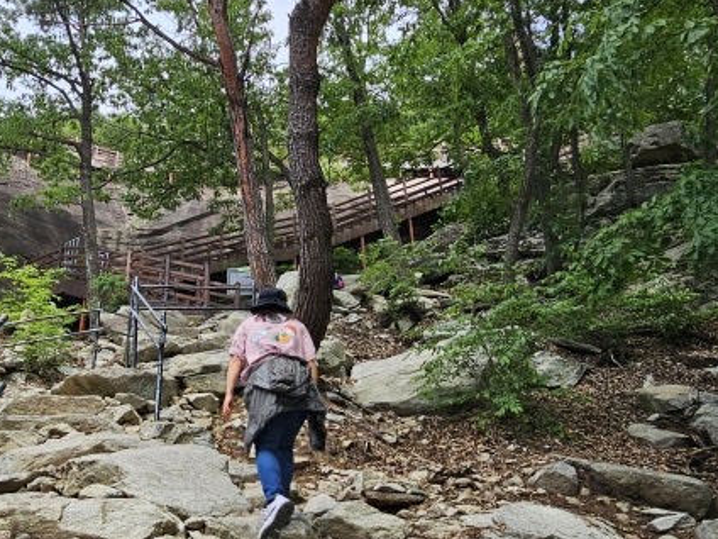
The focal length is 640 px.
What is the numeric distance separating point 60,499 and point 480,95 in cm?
1066

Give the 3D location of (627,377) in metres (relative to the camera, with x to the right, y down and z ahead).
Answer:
(3.11, 1.38, 8.94)

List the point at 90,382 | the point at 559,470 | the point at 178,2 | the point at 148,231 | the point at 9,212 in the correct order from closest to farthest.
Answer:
the point at 559,470 → the point at 90,382 → the point at 178,2 → the point at 9,212 → the point at 148,231

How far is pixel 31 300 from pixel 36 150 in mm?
7096

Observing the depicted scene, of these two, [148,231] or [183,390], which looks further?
[148,231]

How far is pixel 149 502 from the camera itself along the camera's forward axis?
381 cm

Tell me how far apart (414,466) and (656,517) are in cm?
166

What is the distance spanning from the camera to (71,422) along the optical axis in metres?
5.53

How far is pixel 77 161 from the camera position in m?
14.0

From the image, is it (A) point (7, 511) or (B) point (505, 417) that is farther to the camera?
(B) point (505, 417)

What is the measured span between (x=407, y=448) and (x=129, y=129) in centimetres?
1116

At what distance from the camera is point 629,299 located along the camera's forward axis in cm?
745

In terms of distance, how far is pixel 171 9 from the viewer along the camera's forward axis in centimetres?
1380

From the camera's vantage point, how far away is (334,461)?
5.50 metres

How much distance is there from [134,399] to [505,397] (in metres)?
3.74

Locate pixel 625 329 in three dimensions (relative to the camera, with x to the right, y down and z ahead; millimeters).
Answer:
(3343, 866, 9736)

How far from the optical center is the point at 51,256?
18.4 m

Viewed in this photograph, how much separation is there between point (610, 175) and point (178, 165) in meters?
9.76

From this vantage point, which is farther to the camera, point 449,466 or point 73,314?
point 73,314

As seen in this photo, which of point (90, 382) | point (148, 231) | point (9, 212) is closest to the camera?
point (90, 382)

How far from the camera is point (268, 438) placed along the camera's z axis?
388 centimetres

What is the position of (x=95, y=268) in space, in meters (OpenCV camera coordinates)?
(-6.32, -0.02, 14.23)

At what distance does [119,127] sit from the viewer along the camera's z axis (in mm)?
14268
